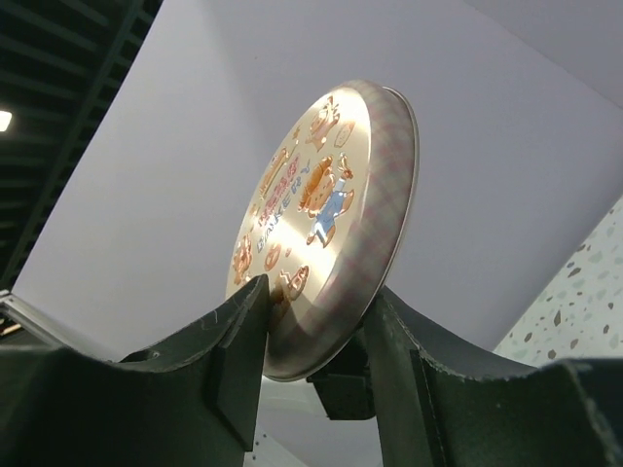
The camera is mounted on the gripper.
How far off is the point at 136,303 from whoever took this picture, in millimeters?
roughly 859 millimeters
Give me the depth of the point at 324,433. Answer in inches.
roughly 33.6 inches
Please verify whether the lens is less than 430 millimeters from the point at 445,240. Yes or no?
no
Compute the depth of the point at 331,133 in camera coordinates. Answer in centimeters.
roughly 15.8 centimeters
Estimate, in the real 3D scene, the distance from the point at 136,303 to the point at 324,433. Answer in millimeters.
roughly 514 millimeters
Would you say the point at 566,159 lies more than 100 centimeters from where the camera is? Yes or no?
no
